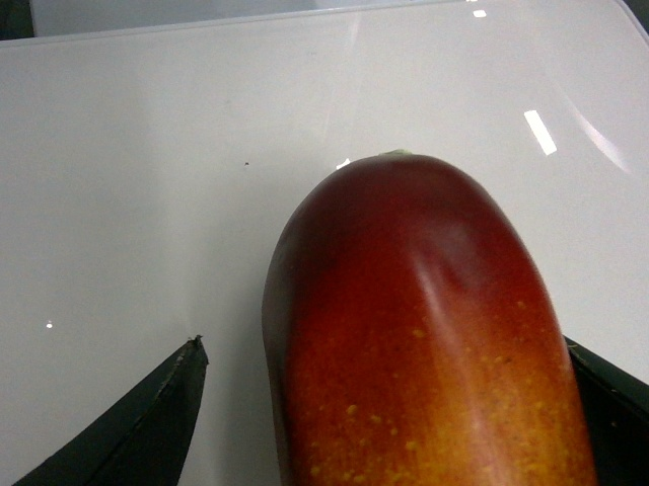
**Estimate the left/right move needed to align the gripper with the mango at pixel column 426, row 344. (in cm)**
0.5 cm right

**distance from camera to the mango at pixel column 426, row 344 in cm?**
about 6.3 cm

